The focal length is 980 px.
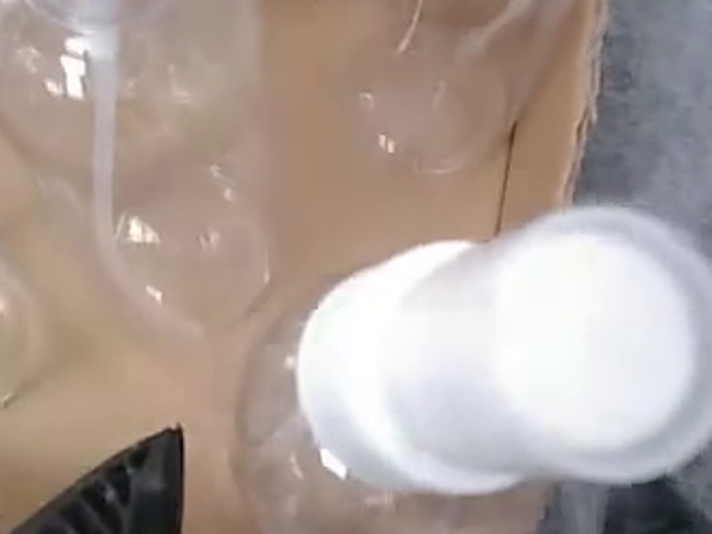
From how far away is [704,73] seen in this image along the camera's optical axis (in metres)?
0.309

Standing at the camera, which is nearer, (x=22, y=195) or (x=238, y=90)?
(x=238, y=90)

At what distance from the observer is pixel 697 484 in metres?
0.257

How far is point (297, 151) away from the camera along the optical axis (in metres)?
0.289

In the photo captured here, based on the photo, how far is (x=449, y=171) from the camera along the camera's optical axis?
28.5 centimetres

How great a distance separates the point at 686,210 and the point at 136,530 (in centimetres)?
22.0

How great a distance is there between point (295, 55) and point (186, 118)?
14.2 centimetres

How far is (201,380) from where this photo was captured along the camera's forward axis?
251 mm

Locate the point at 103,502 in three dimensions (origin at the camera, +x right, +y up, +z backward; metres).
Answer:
(-0.030, -0.028, -0.116)

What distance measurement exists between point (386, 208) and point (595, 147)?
6.4 centimetres

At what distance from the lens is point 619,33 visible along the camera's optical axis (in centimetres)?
31.2

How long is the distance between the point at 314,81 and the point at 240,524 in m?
0.132

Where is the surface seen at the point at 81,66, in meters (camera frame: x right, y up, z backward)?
(-0.041, 0.030, -0.147)

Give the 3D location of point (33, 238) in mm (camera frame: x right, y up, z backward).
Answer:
(-88, 8, -264)

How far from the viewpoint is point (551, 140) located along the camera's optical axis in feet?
0.799

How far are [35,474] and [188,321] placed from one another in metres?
0.054

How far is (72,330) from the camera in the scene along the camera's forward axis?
256mm

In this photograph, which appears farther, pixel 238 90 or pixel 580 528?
pixel 580 528

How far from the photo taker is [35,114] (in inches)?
6.00
